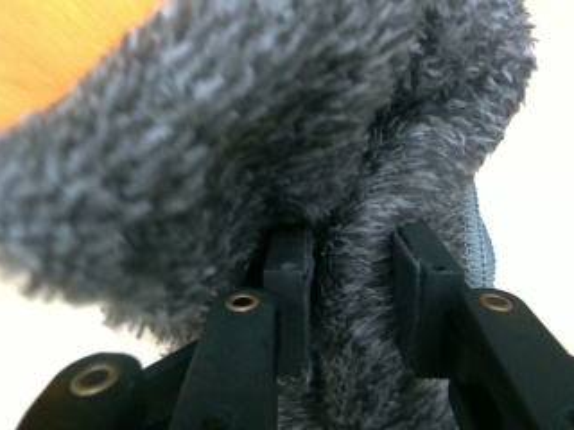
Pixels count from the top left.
### Tell me the distance from the camera to the grey fur at pixel (277, 135). Tell me briefly.
Somewhere near 0.081 m.

### I'd like the distance from the camera to the spot at pixel (182, 326). Answer in a sentence.
I'd say 0.089 m.

### Depth estimate for the spot at pixel (264, 212), please. Tell me briefly.
Somewhere near 0.093 m.

### Estimate the real-world distance between the spot at pixel (390, 393) and the grey fur at pixel (277, 135). Tell me briefly.
About 0.063 m.

### the spot at pixel (47, 208) or the spot at pixel (508, 271) nearer to camera
Answer in a sentence.
The nearer one is the spot at pixel (47, 208).

### Is the spot at pixel (287, 77) more distant from the camera than 0.16 m? Reply YES or NO.
NO

